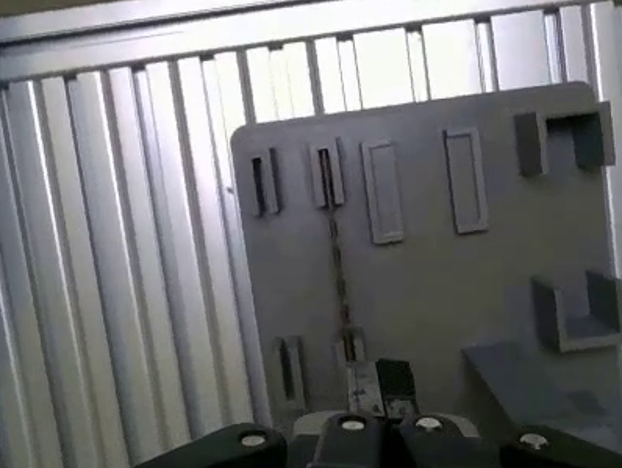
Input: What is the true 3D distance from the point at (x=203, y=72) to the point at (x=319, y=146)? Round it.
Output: Approximately 9 centimeters
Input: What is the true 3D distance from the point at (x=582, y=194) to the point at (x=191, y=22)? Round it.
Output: Approximately 24 centimeters
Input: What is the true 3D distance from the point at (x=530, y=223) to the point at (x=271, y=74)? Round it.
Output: Approximately 17 centimeters
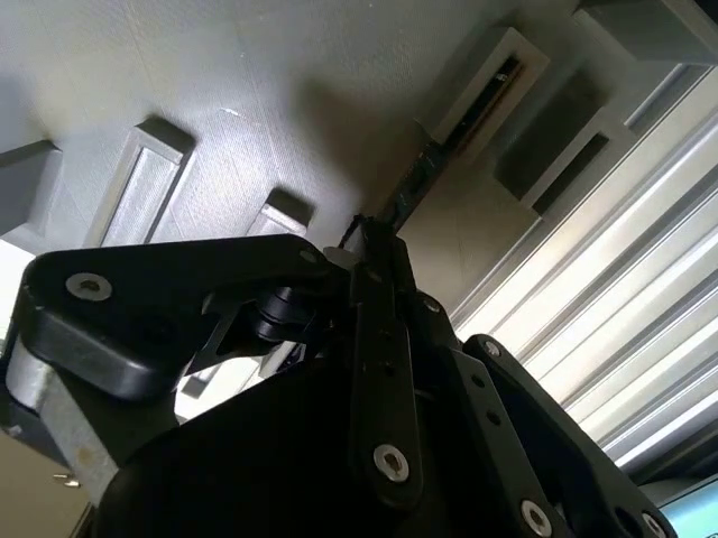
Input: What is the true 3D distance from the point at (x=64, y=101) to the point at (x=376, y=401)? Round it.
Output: Approximately 14 centimeters
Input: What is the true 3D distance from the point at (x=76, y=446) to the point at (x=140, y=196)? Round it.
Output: Approximately 11 centimeters
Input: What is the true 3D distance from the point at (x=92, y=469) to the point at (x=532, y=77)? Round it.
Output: Approximately 13 centimeters
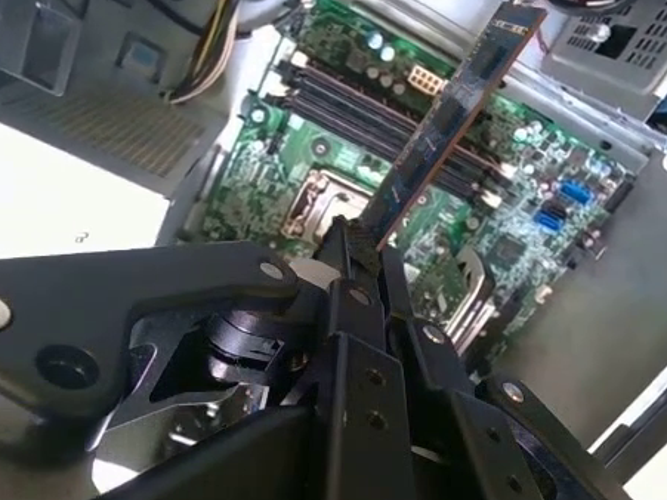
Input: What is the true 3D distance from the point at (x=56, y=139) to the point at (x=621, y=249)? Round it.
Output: Approximately 33 centimeters
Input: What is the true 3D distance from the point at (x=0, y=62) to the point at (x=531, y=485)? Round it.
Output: Approximately 23 centimeters
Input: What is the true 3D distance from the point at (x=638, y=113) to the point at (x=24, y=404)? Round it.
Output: Approximately 26 centimeters
